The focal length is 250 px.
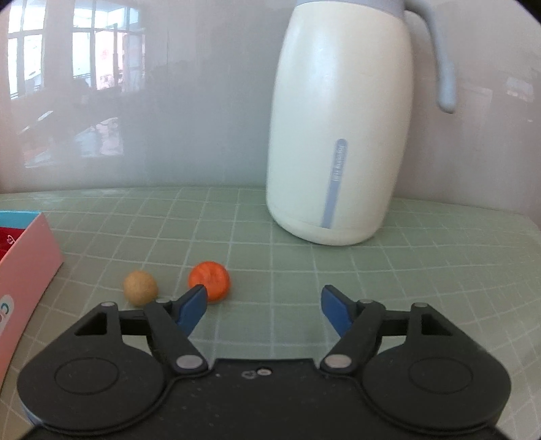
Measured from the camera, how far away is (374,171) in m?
0.184

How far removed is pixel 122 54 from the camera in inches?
9.15

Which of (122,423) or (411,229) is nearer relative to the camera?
(122,423)

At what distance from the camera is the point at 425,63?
22.4cm

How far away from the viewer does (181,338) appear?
0.067 metres

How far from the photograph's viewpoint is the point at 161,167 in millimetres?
328

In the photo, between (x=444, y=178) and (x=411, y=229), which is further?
(x=444, y=178)

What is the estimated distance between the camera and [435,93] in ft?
0.806

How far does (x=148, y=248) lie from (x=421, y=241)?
0.281m

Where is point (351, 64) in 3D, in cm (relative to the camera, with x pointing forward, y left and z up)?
(14.3, -6.1, 11.6)

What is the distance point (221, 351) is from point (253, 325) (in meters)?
0.028

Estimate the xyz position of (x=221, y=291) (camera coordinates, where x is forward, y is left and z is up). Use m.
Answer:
(0.167, 0.030, -0.042)

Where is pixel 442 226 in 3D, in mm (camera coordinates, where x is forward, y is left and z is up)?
(264, -226, 4)

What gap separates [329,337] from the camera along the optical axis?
155 mm

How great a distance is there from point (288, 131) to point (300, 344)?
158mm

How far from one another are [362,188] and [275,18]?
0.221m

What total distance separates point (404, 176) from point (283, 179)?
0.216 meters

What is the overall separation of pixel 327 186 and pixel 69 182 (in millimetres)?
417

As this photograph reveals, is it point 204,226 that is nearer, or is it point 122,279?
point 122,279

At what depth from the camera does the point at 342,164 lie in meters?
0.178

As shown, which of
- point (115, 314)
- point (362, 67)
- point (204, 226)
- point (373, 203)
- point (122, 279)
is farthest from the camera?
point (204, 226)

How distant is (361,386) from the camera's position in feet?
0.154

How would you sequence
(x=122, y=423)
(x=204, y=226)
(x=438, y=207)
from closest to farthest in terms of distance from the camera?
(x=122, y=423)
(x=204, y=226)
(x=438, y=207)
